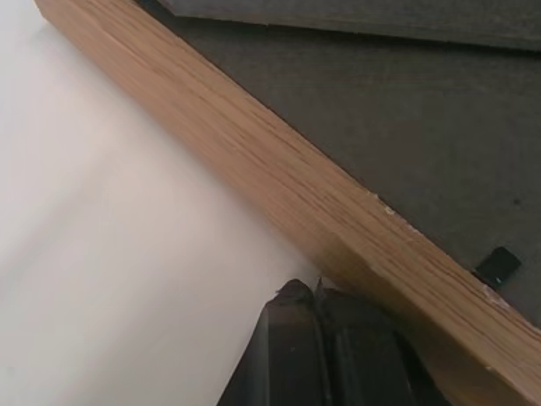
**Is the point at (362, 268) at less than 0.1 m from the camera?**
Yes

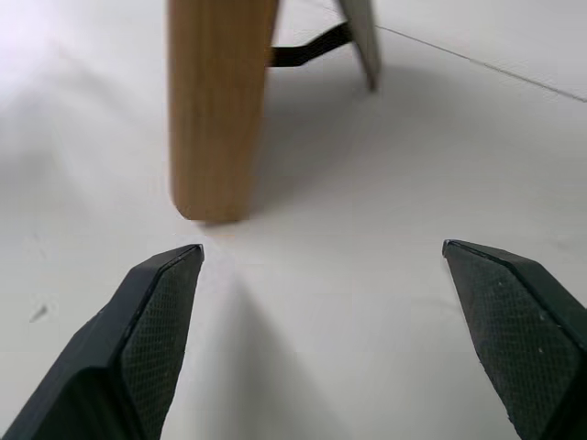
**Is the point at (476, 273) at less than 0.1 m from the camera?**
Yes

